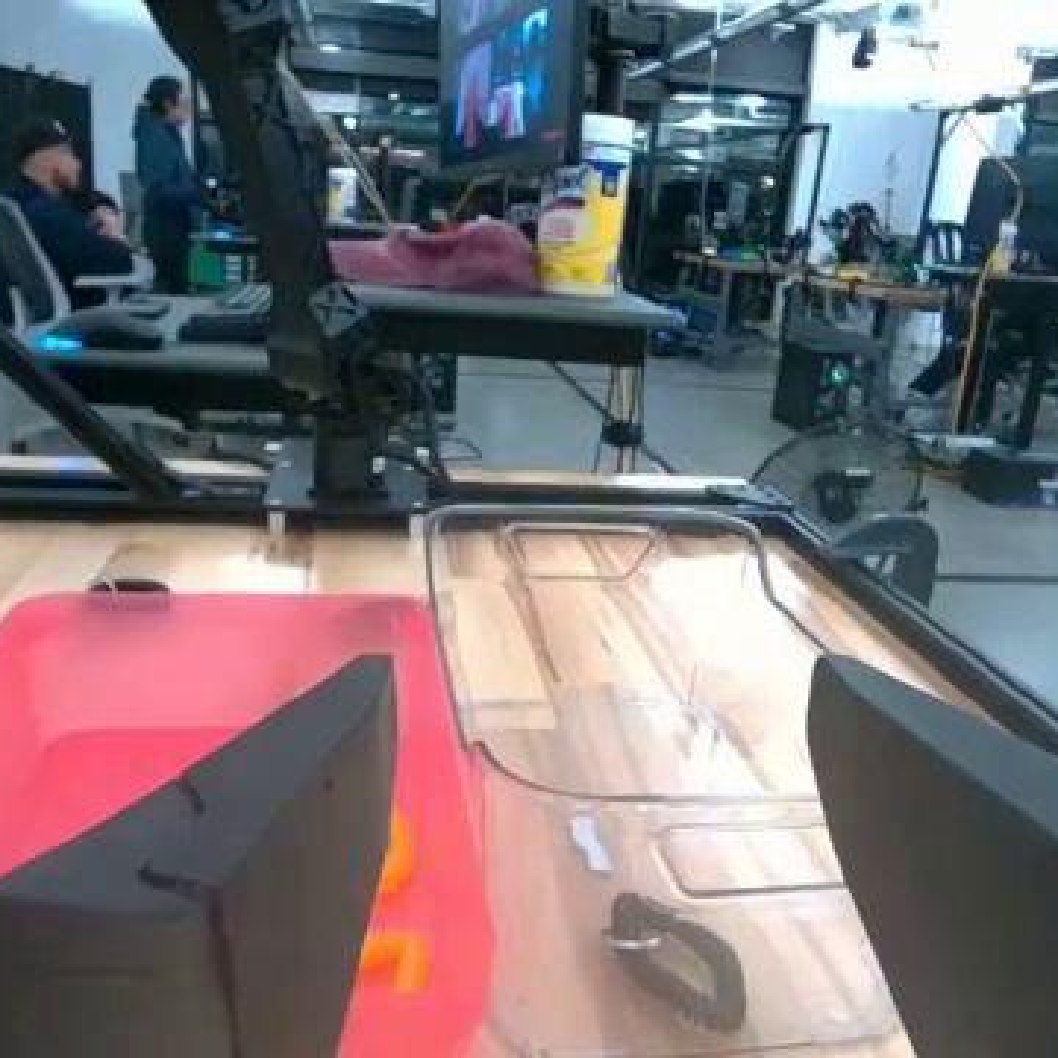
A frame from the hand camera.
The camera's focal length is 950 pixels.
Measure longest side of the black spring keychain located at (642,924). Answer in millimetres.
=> 58
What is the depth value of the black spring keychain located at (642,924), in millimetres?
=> 360
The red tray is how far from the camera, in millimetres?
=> 443
